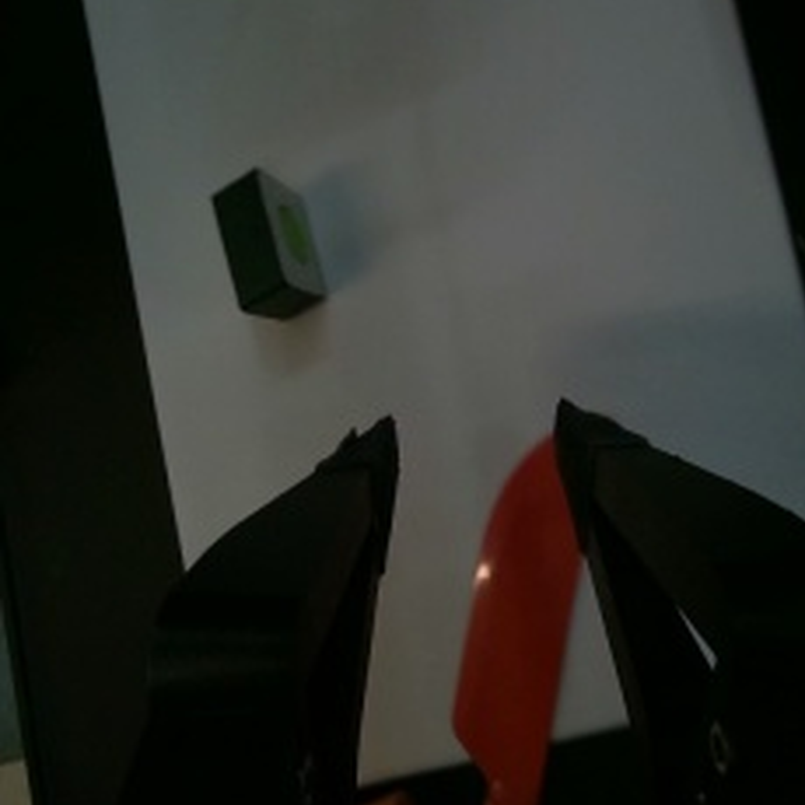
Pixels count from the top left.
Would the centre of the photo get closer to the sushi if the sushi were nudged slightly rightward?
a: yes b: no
a
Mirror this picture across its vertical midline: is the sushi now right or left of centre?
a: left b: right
b
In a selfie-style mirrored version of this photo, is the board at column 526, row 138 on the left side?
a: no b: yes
b
